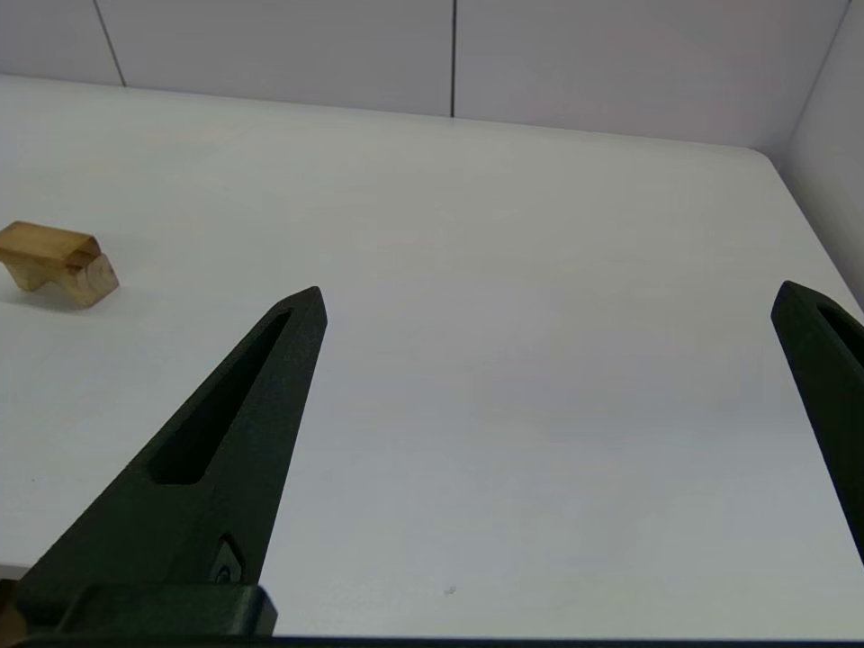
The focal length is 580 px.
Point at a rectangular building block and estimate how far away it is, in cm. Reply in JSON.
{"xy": [43, 241], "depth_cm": 37.7}
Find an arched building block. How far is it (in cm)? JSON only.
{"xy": [88, 278], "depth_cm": 38.2}
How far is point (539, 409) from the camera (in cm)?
34.9
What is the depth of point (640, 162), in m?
0.613
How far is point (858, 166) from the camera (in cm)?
52.1
